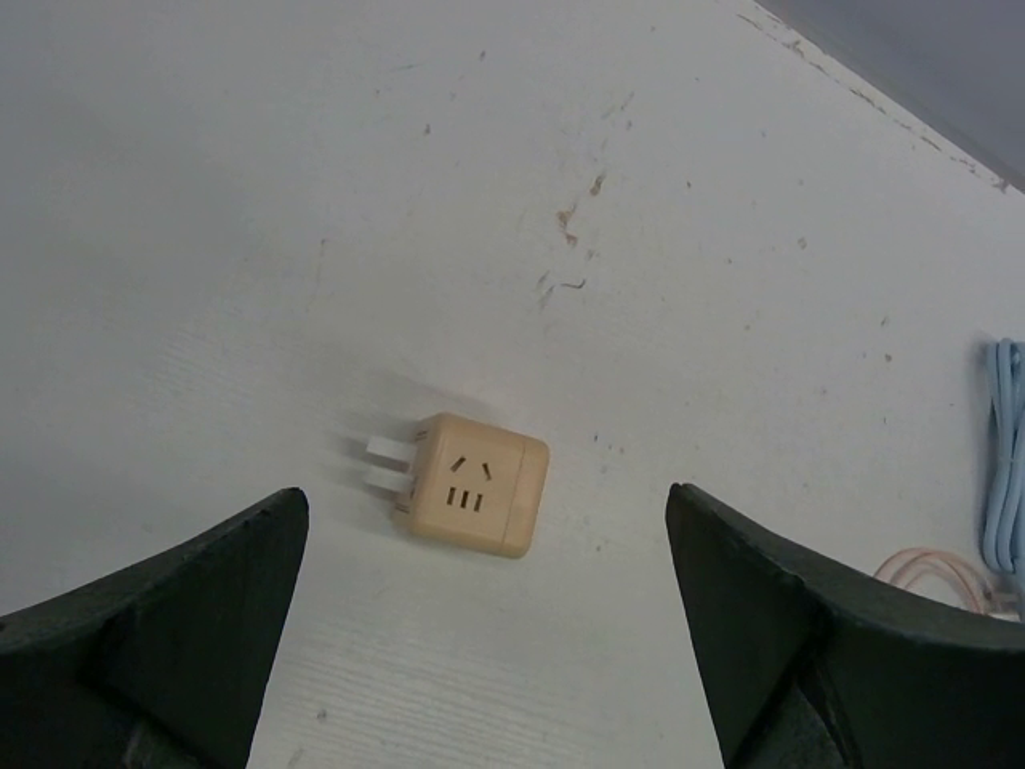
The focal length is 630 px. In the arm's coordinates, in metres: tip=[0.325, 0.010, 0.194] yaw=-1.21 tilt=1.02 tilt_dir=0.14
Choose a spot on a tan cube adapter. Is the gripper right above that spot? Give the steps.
Tan cube adapter: pixel (473, 483)
Where the gripper would land: (384, 484)
Offset right in the image ≈ 0.032 m
Offset up in the image ≈ 0.002 m
Image right, in the arm's axes = (cos(yaw), sin(yaw)) = (cos(-1.21), sin(-1.21)) = (0.353, -0.936)
Image up, in the arm's axes = (-sin(yaw), cos(yaw)) = (0.936, 0.353)
Move = offset right · image right + offset up · image up = 0.032 · (0.353, -0.936) + 0.002 · (0.936, 0.353) = (0.013, -0.029) m
Target = tip + move = (0.325, 0.010) + (0.013, -0.029) = (0.338, -0.019) m
Distance to move = √(0.013² + (-0.029)²) = 0.032 m
Lined up (within 0.02 m)? 0.032 ≥ 0.02, so no
